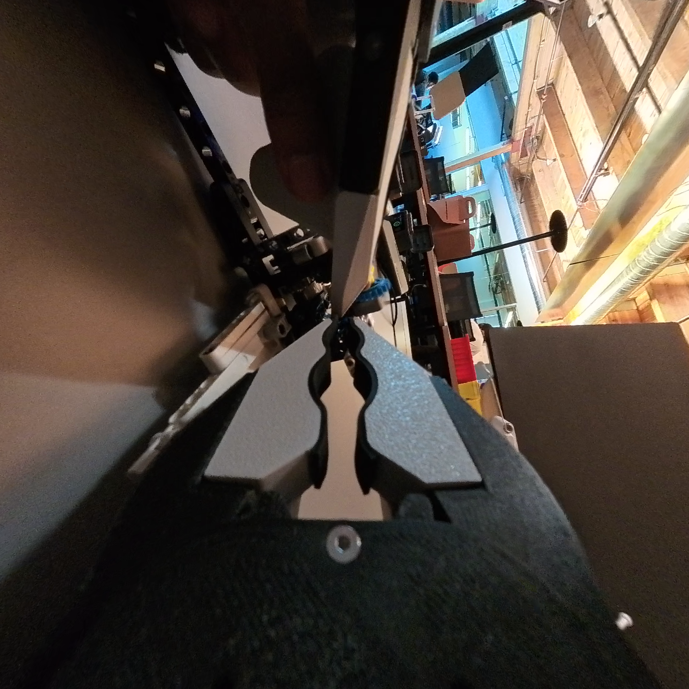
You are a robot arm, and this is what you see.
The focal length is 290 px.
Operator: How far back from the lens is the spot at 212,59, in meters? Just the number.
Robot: 0.114
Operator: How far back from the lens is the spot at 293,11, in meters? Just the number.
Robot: 0.085
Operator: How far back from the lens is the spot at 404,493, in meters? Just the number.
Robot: 0.068
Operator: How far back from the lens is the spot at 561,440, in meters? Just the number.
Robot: 0.361
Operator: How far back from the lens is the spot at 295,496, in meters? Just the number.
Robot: 0.074
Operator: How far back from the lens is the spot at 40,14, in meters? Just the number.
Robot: 0.087
